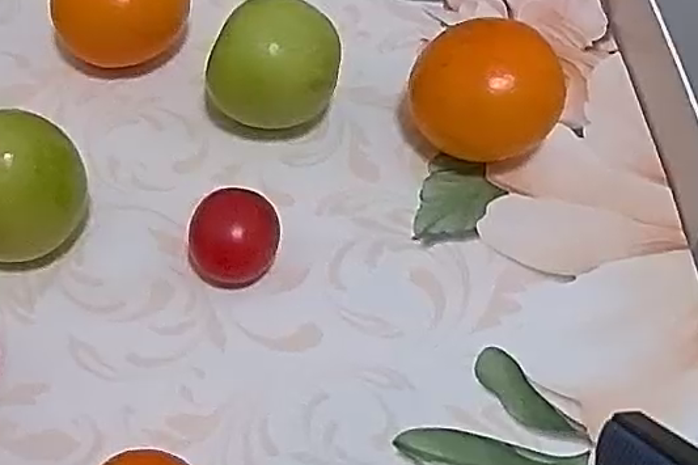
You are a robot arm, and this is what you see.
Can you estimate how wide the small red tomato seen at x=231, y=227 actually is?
Maybe 0.032 metres.
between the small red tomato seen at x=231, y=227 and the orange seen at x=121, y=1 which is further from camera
It would be the orange.
